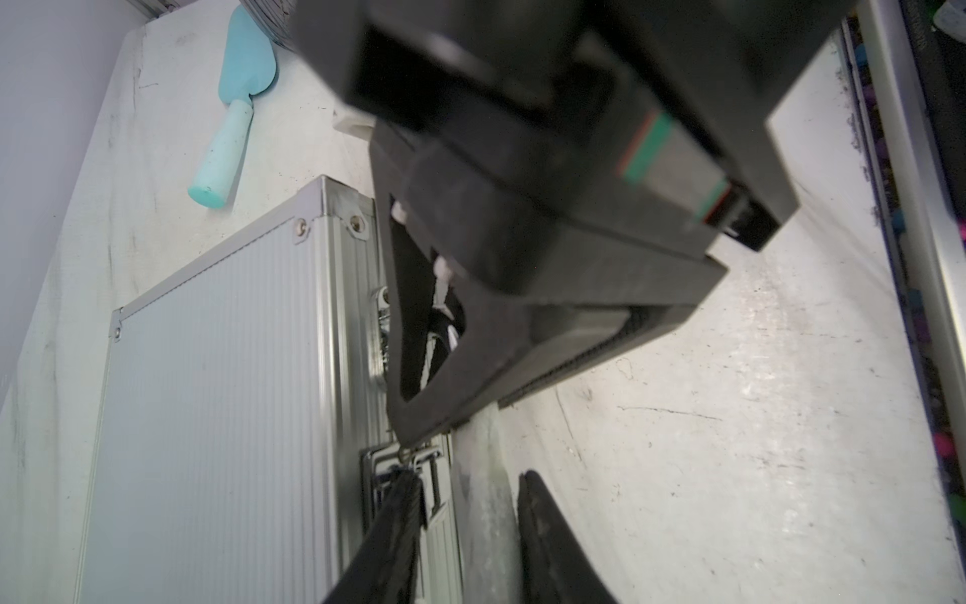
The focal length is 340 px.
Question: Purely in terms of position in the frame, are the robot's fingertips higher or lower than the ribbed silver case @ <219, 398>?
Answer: Lower.

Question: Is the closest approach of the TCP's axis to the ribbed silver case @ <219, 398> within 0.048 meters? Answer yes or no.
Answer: no

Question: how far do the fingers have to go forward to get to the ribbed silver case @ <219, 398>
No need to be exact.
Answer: 4 centimeters.

